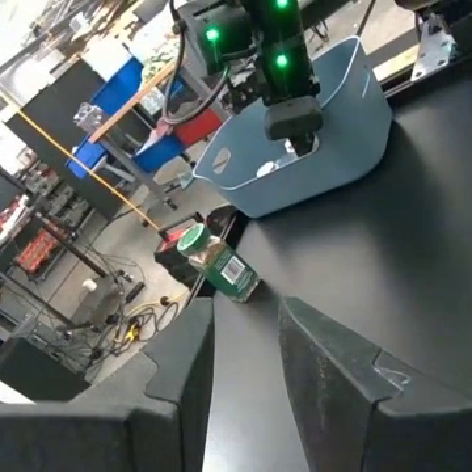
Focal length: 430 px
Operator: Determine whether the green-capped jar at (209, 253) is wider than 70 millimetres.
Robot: No.
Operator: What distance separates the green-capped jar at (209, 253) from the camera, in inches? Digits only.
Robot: 20.2
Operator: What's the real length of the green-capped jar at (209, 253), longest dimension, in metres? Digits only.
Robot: 0.115
